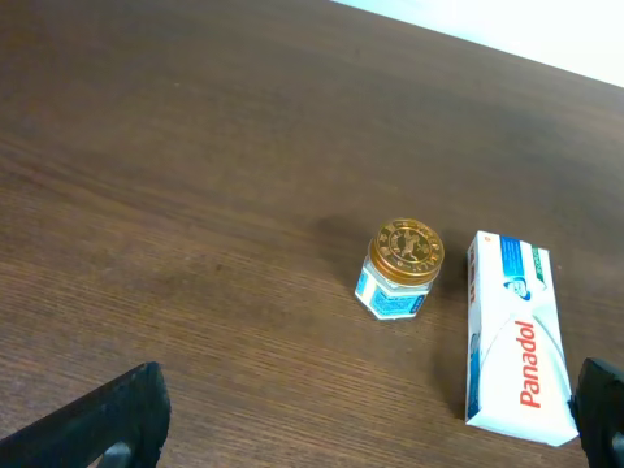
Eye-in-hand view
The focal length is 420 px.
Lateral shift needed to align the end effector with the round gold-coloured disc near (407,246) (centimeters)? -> About 1.7 cm right, I think.
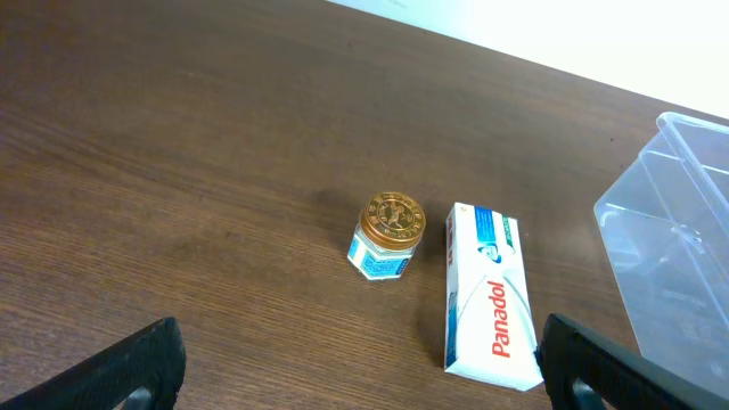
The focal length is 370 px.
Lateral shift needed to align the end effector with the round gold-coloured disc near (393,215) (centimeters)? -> About 1.7 cm right, I think.
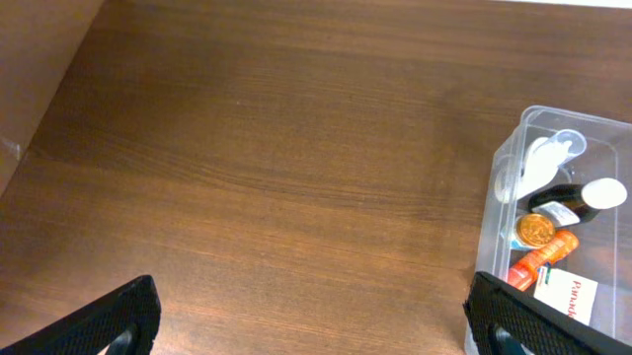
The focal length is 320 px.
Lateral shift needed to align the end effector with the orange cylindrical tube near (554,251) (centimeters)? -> About 29.2 cm right, I think.
